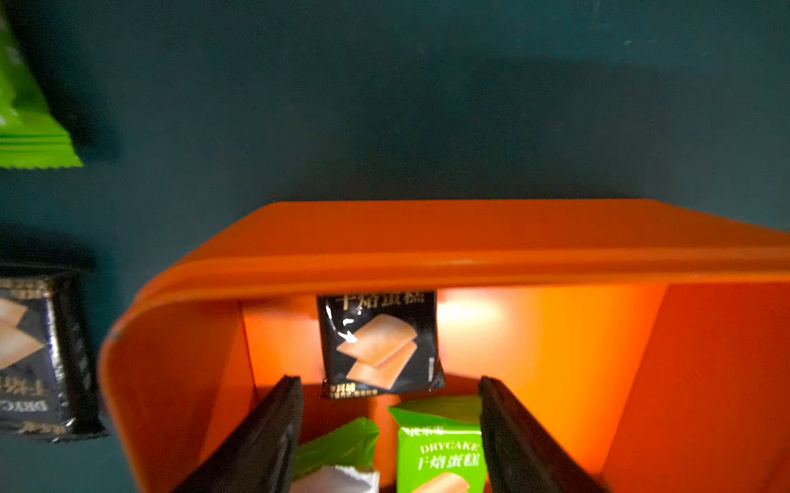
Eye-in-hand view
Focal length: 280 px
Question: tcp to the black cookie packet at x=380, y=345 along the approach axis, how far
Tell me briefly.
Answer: About 1.1 centimeters, forward only.

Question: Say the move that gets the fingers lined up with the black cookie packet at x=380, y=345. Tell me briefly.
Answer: Approximately 0.4 centimeters to the left and 1.2 centimeters up.

